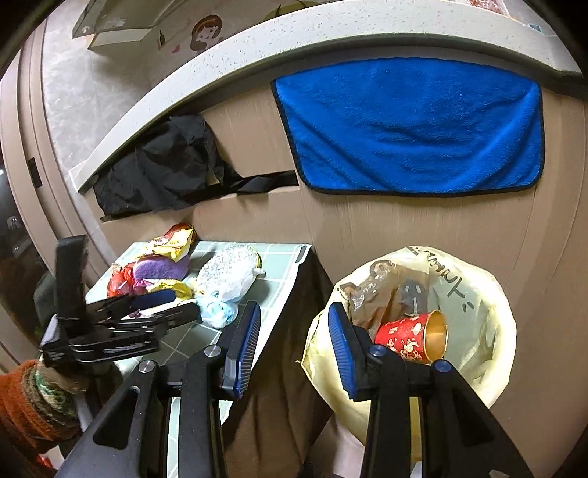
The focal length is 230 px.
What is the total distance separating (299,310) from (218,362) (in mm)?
246

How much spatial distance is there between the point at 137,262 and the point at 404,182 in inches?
16.77

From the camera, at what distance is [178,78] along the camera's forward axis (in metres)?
0.23

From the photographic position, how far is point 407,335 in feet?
0.73

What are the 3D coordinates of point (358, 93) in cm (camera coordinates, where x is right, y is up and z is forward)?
(7.4, 17.4, 20.2)

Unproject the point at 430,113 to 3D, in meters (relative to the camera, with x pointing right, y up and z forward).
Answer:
(0.152, 0.151, 0.183)

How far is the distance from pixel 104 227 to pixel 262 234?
2.571ft

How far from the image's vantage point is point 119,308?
0.624 ft

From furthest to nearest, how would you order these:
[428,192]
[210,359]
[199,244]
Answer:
1. [199,244]
2. [428,192]
3. [210,359]

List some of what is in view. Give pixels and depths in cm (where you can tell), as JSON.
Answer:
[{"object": "plush blue towel", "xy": [412, 129], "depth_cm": 20.3}, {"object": "knitted orange sleeve", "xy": [26, 401]}, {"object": "limp black cloth", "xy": [162, 173], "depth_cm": 38.6}, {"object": "red paper cup", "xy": [408, 338], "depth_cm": 22.0}]

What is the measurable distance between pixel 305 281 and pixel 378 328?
5.03 inches

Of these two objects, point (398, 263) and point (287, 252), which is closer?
point (398, 263)

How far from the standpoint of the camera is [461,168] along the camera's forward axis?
0.20 meters

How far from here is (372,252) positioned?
1.106ft

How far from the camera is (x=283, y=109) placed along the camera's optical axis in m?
0.24

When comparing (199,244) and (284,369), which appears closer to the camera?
(284,369)

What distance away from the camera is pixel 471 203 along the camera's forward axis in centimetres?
22.9

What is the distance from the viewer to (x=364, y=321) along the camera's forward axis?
0.26 m
